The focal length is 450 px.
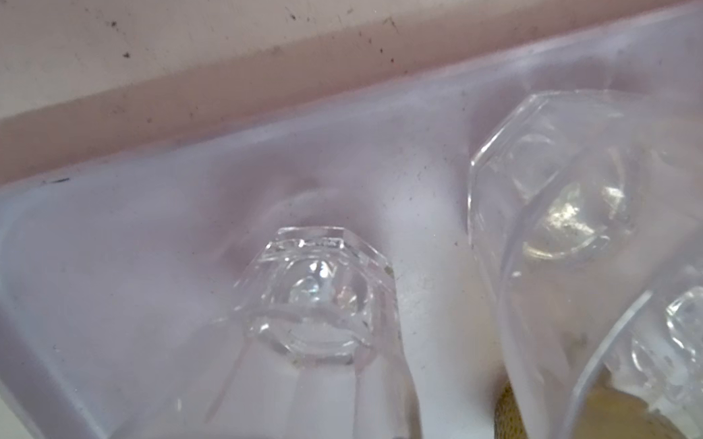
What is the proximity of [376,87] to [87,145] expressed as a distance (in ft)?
0.262

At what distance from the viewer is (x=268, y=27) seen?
124 millimetres

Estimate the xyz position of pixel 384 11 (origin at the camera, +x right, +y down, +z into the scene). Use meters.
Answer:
(0.010, -0.052, 0.122)

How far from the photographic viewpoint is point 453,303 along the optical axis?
15.9 cm

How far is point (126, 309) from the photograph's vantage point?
156mm

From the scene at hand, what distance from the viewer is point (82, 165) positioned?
13.3 centimetres

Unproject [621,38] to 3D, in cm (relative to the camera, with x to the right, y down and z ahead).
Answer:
(7.8, -4.9, 12.1)

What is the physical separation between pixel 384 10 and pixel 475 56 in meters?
0.028

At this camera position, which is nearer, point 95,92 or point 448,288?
point 95,92

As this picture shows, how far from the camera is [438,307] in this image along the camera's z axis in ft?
0.525

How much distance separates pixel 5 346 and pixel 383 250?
119 mm

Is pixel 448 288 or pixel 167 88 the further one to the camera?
pixel 448 288

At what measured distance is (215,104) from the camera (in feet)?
0.431

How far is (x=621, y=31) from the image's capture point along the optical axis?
4.73 inches

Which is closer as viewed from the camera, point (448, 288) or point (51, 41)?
point (51, 41)

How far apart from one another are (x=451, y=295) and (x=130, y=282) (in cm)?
10.3

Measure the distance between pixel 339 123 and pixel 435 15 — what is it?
0.039 meters

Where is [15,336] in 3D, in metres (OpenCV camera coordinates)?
(-0.101, 0.034, 0.156)

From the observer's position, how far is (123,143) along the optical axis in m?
0.135

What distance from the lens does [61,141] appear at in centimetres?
13.5
